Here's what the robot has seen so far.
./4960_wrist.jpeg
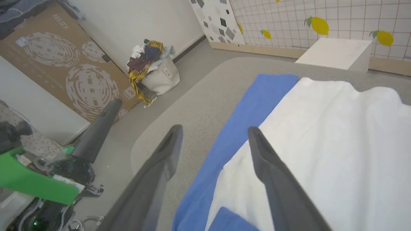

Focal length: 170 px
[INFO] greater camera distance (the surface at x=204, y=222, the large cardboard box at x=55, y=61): the large cardboard box at x=55, y=61
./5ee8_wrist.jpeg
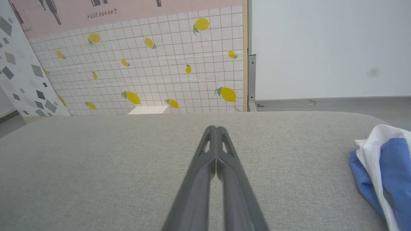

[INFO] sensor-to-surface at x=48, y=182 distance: 0.29 m
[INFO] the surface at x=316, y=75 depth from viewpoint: 0.97 m
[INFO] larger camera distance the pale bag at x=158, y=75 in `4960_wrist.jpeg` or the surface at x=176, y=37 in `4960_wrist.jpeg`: the surface at x=176, y=37 in `4960_wrist.jpeg`
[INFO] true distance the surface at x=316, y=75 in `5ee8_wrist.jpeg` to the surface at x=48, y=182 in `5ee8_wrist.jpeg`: 1.21 m
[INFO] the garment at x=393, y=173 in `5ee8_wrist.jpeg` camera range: 0.16 m
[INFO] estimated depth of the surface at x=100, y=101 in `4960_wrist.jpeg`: 1.66 m
